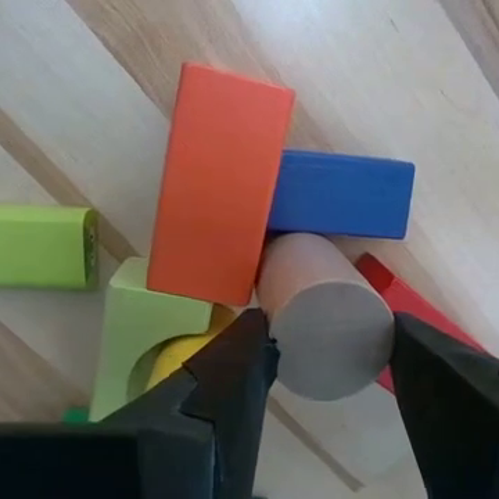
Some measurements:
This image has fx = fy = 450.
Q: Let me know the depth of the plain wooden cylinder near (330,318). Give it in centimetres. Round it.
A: 10
